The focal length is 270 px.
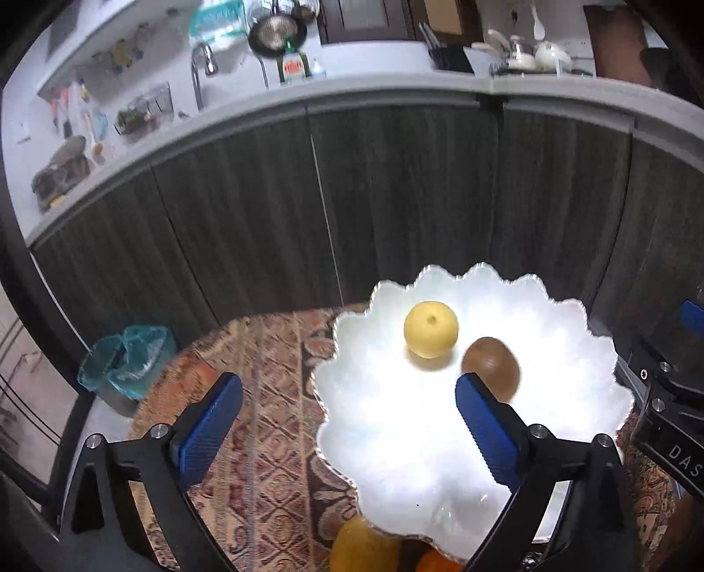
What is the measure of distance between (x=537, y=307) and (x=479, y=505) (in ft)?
0.689

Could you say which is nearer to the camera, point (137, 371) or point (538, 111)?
point (538, 111)

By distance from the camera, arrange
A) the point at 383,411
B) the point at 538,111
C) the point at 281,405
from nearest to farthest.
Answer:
the point at 383,411 < the point at 281,405 < the point at 538,111

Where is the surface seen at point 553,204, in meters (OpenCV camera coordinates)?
(0.389, -0.179, 0.382)

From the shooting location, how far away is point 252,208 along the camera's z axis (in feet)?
1.902

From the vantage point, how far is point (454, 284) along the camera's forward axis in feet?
0.949

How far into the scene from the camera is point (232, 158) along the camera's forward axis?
0.500m

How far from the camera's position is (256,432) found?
234 mm

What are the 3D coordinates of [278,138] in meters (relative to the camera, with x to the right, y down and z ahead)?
(-0.149, -0.339, 0.489)

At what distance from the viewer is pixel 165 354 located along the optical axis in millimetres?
718

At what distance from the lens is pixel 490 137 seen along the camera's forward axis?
50.5cm

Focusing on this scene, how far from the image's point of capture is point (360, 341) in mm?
257

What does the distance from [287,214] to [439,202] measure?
14.43 inches

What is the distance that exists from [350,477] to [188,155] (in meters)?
0.662

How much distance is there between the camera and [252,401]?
0.864 ft

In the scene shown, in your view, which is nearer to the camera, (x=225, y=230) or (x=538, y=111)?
(x=538, y=111)

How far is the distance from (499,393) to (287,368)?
22.3 cm
